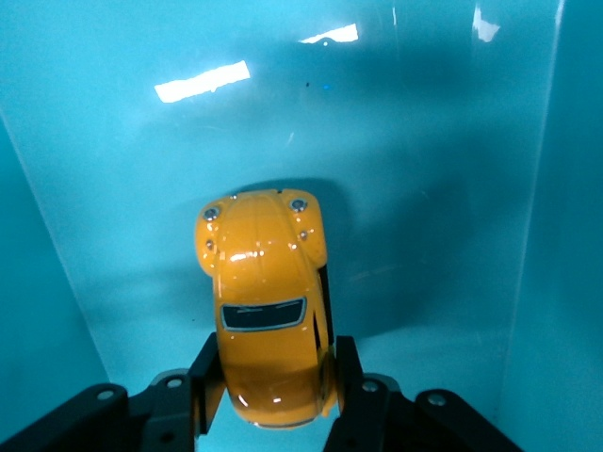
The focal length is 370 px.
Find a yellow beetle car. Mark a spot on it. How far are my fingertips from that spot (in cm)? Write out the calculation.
Where the fingertips would meet: pixel (281, 368), depth ≈ 16.4 cm
Yellow beetle car: pixel (269, 312), depth ≈ 12.6 cm
Ahead = object depth − fingertip depth = 12.6 − 16.4 = -3.8 cm
Right of the fingertips ≈ -0.2 cm
Down from the fingertips ≈ -3.4 cm
Distance = √(ahead² + right² + down²) = √((-3.8)² + (-0.2)² + (-3.4)²) = 5.1 cm
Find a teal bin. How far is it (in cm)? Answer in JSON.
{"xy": [443, 141], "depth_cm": 14.4}
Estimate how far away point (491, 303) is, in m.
0.171
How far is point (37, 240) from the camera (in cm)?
17.0
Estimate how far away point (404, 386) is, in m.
0.193
